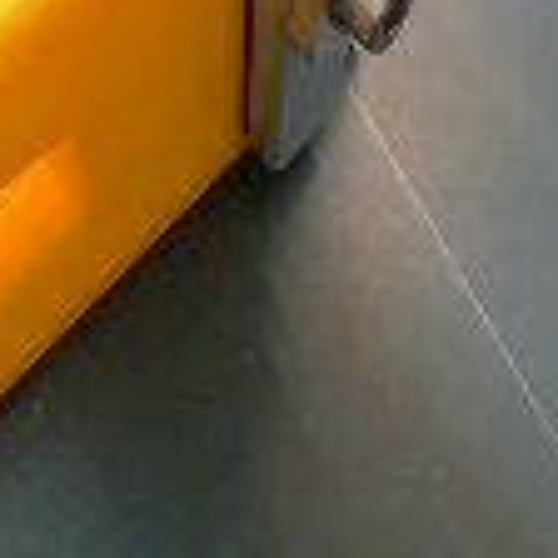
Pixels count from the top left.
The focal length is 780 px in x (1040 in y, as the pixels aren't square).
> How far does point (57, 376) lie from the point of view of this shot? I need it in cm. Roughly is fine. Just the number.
13
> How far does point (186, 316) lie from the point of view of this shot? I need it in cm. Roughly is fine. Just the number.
13
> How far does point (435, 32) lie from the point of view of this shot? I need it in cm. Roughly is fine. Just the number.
17
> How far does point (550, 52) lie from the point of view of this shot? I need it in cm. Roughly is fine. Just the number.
17
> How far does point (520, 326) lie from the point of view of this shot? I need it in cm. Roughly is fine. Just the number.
14
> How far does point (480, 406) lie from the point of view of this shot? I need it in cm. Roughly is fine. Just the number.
14
